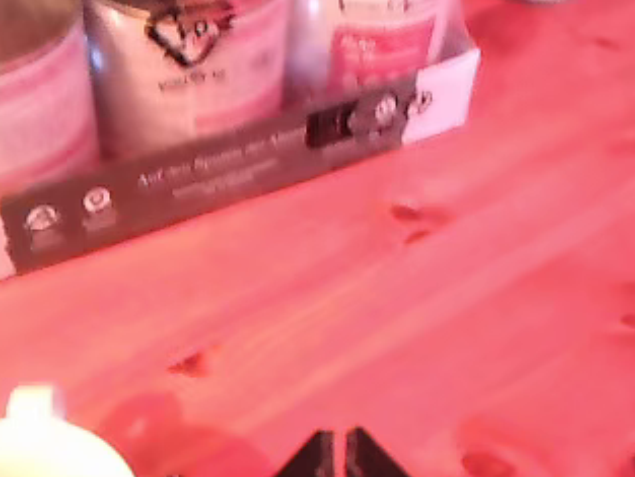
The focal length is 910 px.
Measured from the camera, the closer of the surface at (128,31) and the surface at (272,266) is the surface at (128,31).
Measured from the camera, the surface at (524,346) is 432 millimeters away.
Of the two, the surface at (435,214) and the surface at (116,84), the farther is the surface at (435,214).
